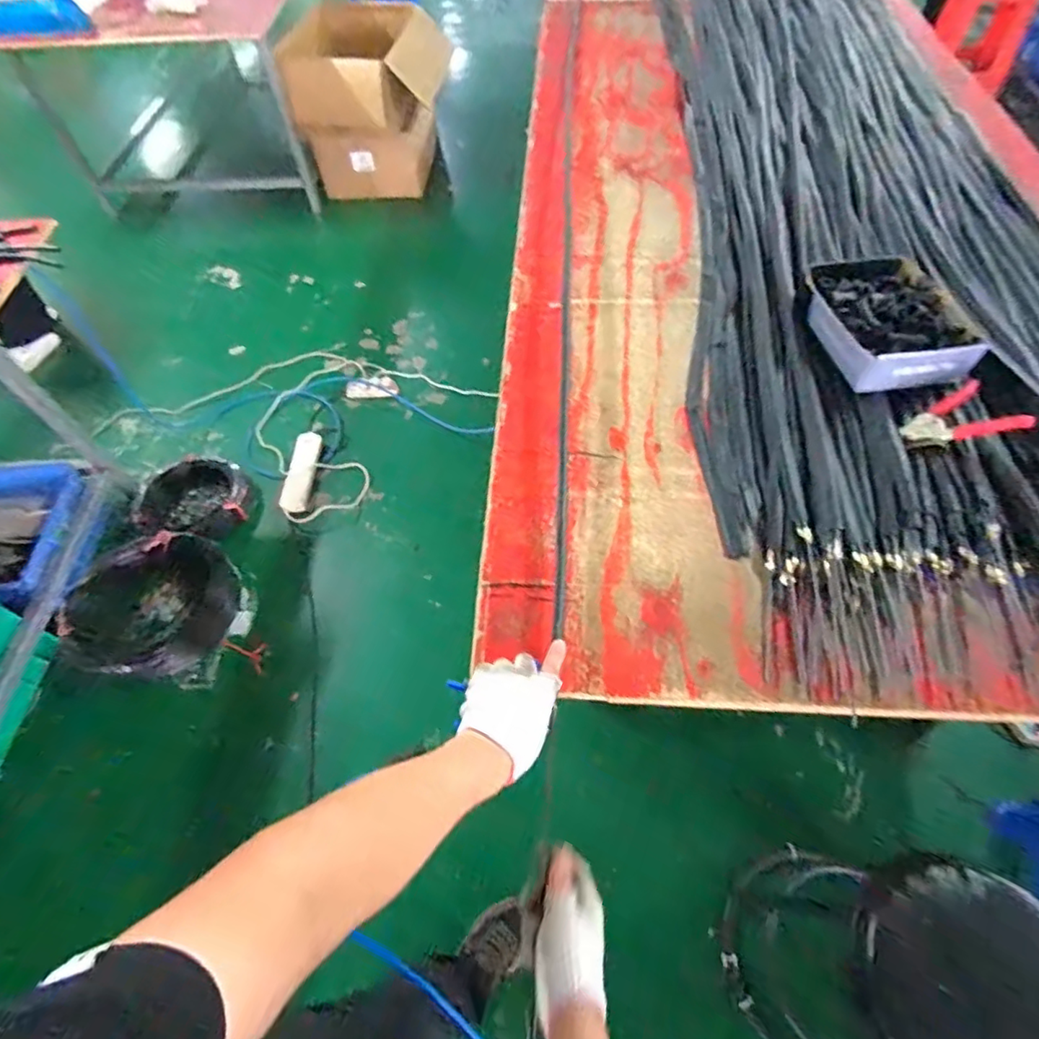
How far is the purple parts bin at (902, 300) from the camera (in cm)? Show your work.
Opposite edges: (808, 325), (973, 325)
True span parallel to the image plane ≈ 28.0 cm
Apparent span = 973 - 808 = 165 px
Focal length ≈ 570 px
Depth = focal length · true span / apparent span = 570 · 28.0 / 165 = 96.7 cm
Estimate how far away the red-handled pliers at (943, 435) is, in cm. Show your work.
Opposite edges: (902, 442), (1036, 417)
True span parallel to the image plane ≈ 19.8 cm
Apparent span = √((1036 - 902)² + (442 - 417)²) = 136 px
Depth = focal length · true span / apparent span = 570 · 19.8 / 136 = 83.0 cm
